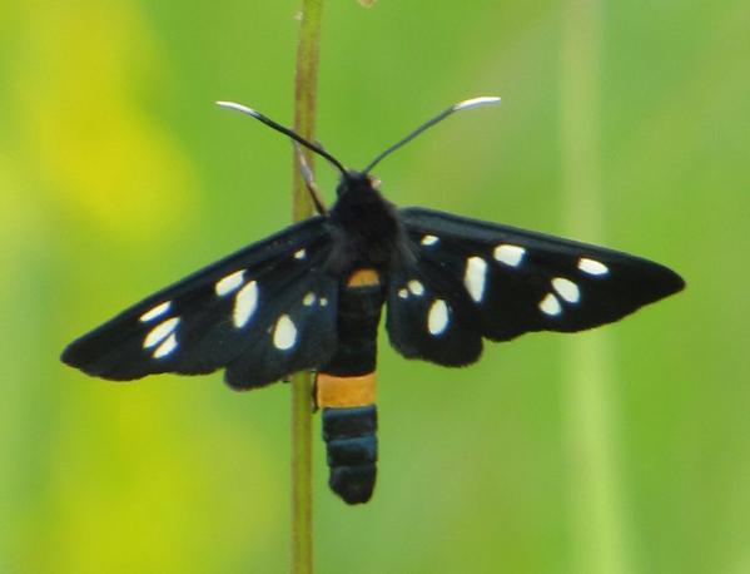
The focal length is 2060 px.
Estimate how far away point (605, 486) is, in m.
0.14
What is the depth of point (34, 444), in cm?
16.3
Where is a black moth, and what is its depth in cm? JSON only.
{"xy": [348, 298], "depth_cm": 12.7}
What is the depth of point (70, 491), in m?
0.16
